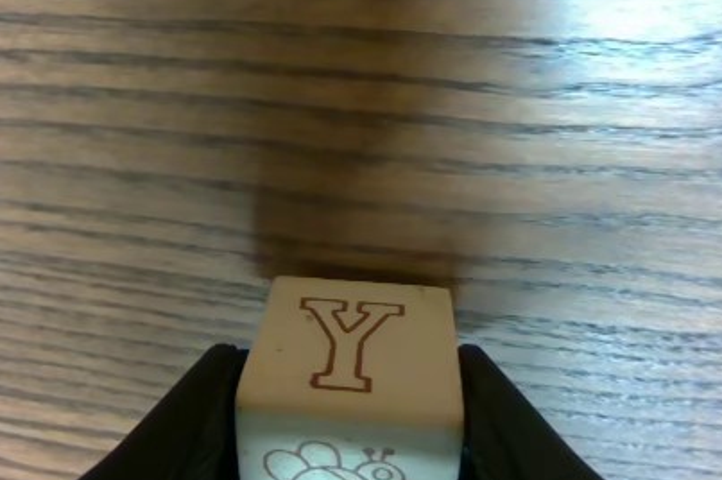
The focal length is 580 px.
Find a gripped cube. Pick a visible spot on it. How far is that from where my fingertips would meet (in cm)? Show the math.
Where the fingertips would meet: pixel (325, 377), depth ≈ 9.5 cm
Gripped cube: pixel (352, 411), depth ≈ 7.6 cm
Forward = object depth − fingertip depth = 7.6 − 9.5 = -1.9 cm
Right of the fingertips ≈ 0.4 cm
Down from the fingertips ≈ -0.2 cm
Distance = √(forward² + right² + down²) = √((-1.9)² + 0.4² + (-0.2)²) = 2.0 cm
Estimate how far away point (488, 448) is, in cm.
6.6
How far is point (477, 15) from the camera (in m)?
0.09
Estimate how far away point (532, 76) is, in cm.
8.7
